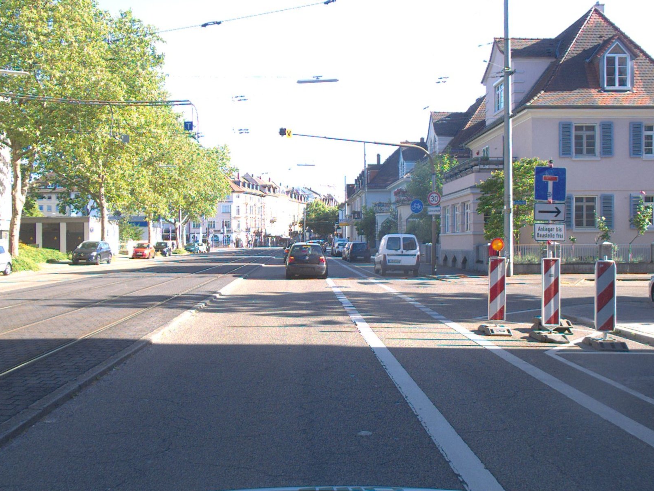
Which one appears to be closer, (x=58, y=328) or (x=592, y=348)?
(x=592, y=348)

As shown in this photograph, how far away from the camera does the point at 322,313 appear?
13.9m

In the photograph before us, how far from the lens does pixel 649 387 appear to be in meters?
7.29

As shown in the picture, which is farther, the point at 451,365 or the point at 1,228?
the point at 1,228

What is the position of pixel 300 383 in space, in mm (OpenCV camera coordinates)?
(-285, 1428, 7164)

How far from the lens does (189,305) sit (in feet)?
48.3

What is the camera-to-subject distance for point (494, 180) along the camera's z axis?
28.0m

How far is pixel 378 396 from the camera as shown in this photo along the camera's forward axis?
6629mm

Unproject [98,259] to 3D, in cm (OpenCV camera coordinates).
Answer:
(-1635, 95, 4696)

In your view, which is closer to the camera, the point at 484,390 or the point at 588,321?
the point at 484,390

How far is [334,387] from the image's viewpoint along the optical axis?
698 centimetres

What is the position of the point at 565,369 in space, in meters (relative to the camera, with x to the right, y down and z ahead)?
(2.95, 1.46, 8.22)

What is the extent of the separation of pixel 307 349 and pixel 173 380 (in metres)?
2.56

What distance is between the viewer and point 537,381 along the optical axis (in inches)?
296

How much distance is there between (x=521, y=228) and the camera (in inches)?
1236

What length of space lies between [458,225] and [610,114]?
359 inches

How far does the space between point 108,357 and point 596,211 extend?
2552 centimetres

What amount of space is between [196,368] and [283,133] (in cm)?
1994

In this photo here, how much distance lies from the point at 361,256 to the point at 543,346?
38.1m

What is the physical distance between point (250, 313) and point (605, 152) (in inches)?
867

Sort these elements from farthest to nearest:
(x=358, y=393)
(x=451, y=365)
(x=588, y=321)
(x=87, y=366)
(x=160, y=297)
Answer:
1. (x=160, y=297)
2. (x=588, y=321)
3. (x=451, y=365)
4. (x=87, y=366)
5. (x=358, y=393)

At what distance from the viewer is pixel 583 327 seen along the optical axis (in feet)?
40.3

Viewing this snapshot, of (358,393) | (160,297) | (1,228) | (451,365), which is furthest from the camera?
(1,228)
